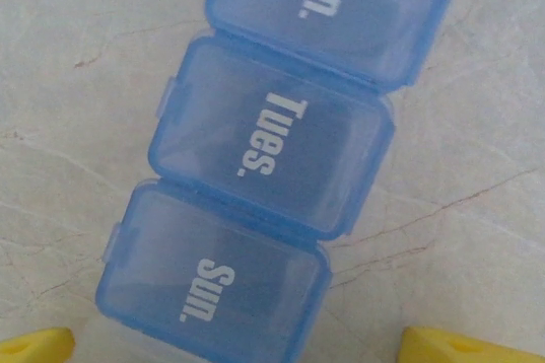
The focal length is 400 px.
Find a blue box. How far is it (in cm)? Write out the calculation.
Position in the image: (202, 277)
Edges: (182, 349), (240, 212)
Size in pixels = √((240 − 182)² + (349 − 212)²) = 149 px
Real size ≈ 3.0 cm
Depth = focal length × real size / size in pixels = 400 × 3.0 / 149 = 8.1 cm
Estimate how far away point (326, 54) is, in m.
0.075
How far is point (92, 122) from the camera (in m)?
0.096
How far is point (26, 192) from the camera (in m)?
0.098
